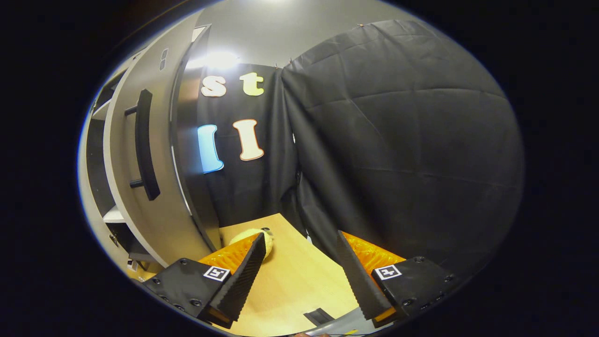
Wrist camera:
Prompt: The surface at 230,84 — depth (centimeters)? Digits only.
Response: 81.3

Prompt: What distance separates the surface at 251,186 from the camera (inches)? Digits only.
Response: 36.8

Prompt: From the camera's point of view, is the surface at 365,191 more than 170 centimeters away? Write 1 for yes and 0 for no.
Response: 0

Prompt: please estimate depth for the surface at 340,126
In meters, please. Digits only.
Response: 0.707

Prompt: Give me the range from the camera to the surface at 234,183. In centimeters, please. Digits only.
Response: 85.1

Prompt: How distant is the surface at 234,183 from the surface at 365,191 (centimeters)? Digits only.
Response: 74.5

